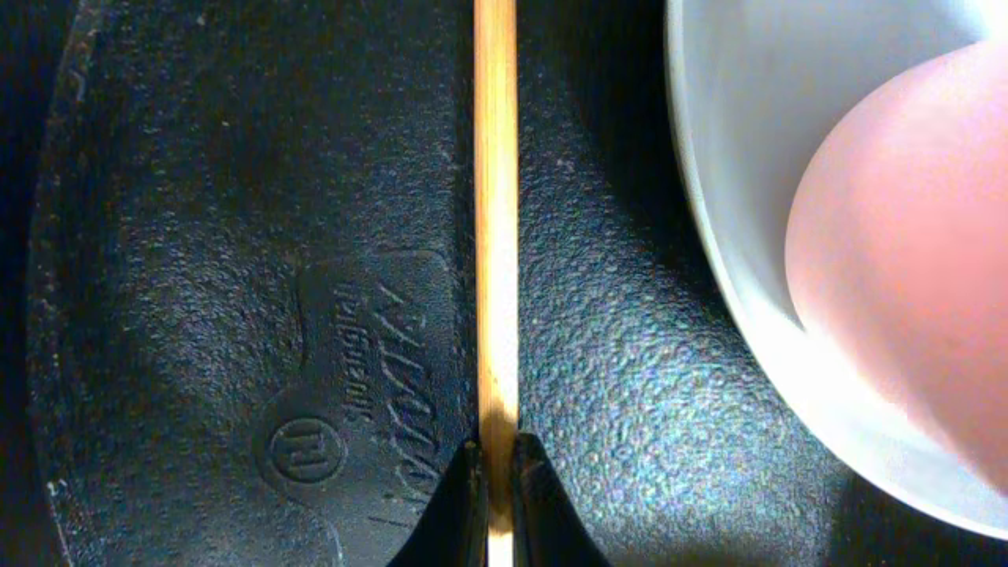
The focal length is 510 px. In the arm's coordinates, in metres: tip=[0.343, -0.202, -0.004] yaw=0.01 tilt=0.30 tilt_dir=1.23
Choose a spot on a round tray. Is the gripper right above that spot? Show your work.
Round tray: at (237, 237)
Spot straight below the gripper: (496, 448)
Gap right in the picture ≈ -0.046 m
Gap up in the picture ≈ 0.041 m
Picture right, in the arm's axes = (cos(yaw), sin(yaw)) = (cos(0.01), sin(0.01)) = (1.000, 0.010)
Picture up, in the arm's axes = (-sin(yaw), cos(yaw)) = (-0.010, 1.000)
Move = gap right × picture right + gap up × picture up = -0.046 × (1.000, 0.010) + 0.041 × (-0.010, 1.000) = (-0.046, 0.041) m
Goal = tip + move = (0.343, -0.202) + (-0.046, 0.041) = (0.297, -0.161) m
Distance to move = √((-0.046)² + 0.041²) = 0.062 m
Lined up (within 0.02 m)? 0.062 ≥ 0.02, so no
